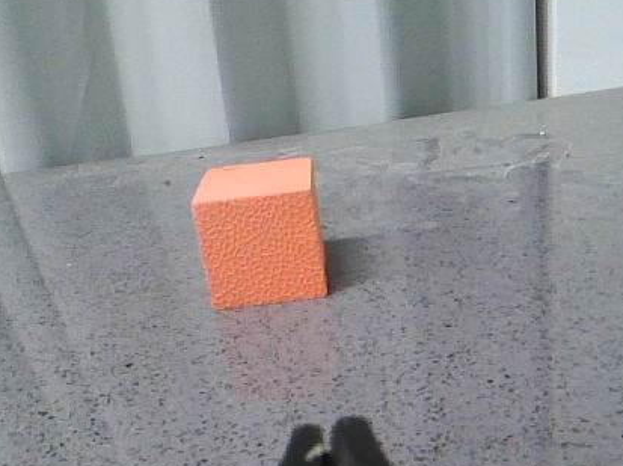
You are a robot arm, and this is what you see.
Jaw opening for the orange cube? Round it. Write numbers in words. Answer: two inches
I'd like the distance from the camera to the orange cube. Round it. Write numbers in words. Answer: fourteen inches
